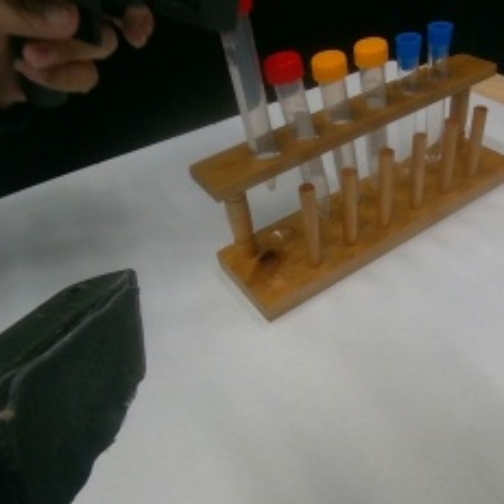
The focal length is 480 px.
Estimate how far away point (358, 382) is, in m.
0.259
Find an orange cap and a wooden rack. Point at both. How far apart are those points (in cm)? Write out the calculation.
Orange cap: at (330, 60), depth ≈ 27.8 cm
Wooden rack: at (289, 258), depth ≈ 31.5 cm
Gap in the image plane ≈ 11.9 cm
Depth gap = 31.5 − 27.8 = 3.7 cm
Straight-line distance = √(gap in the image plane² + depth gap²) = √(11.9² + 3.7²) = 12.5 cm
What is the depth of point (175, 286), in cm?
32.8
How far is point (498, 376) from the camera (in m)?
0.255
